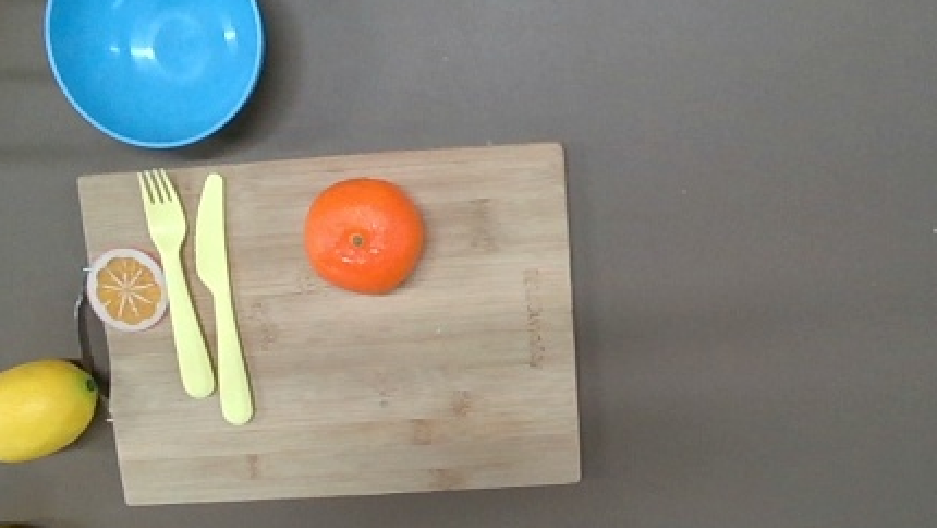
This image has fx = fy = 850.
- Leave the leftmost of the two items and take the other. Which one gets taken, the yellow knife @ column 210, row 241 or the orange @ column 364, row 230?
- the orange
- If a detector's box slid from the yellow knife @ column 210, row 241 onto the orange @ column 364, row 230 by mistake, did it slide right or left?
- right
